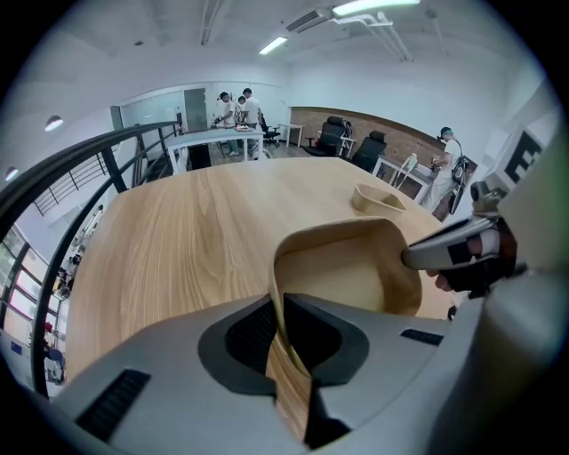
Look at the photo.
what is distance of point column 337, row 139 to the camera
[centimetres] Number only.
210.9
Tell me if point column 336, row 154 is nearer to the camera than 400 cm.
Yep
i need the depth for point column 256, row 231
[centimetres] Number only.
25.1
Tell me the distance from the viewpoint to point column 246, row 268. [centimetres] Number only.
19.4
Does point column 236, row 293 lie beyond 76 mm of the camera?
Yep
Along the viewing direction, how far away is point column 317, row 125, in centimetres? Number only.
316.3
